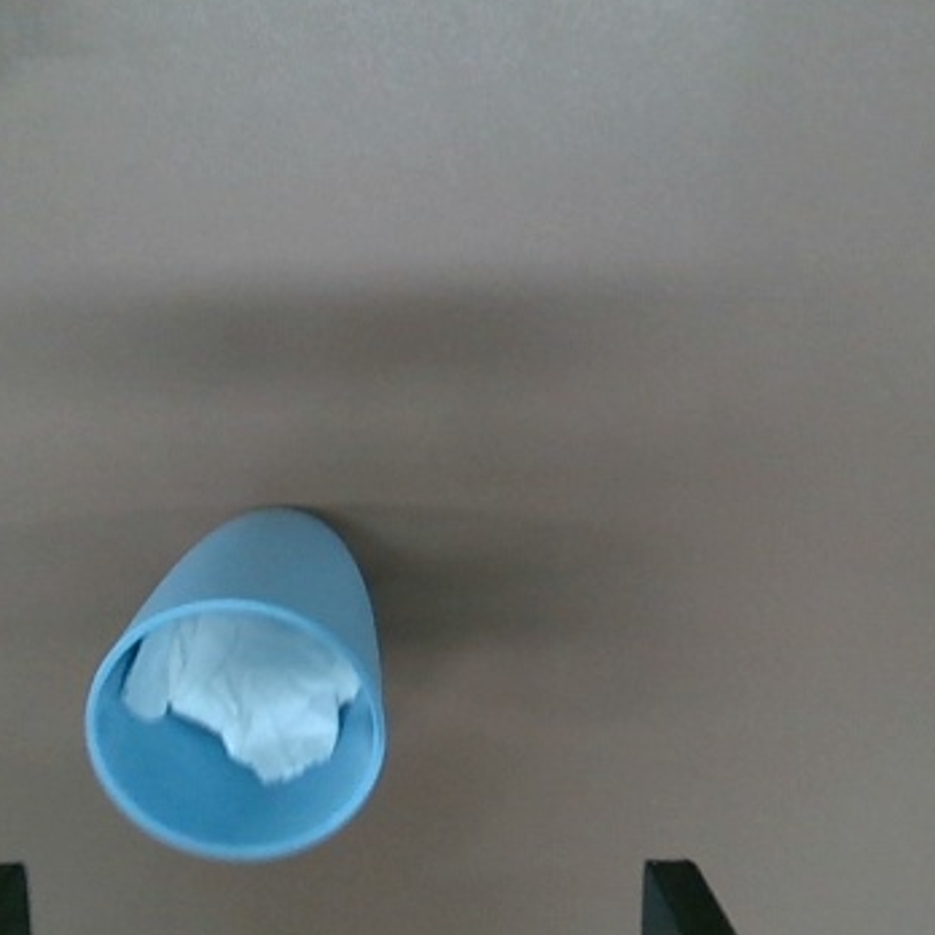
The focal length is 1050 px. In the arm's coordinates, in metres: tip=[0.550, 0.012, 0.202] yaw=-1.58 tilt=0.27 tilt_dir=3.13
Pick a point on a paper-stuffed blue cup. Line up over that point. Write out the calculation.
Paper-stuffed blue cup: at (267, 592)
Going straight down, the gripper lands at: (372, 458)
Error right in the picture ≈ -0.026 m
Error up in the picture ≈ -0.006 m
Picture right, in the arm's axes = (cos(yaw), sin(yaw)) = (cos(-1.58), sin(-1.58)) = (-0.009, -1.000)
Picture up, in the arm's axes = (-sin(yaw), cos(yaw)) = (1.000, -0.009)
Move = error right × picture right + error up × picture up = -0.026 × (-0.009, -1.000) + (-0.006) × (1.000, -0.009) = (-0.006, 0.026) m
Target = tip + move = (0.550, 0.012) + (-0.006, 0.026) = (0.544, 0.038) m
Distance to move = √((-0.006)² + 0.026²) = 0.027 m
Lined up already (within 0.02 m)? 0.027 ≥ 0.02, so no
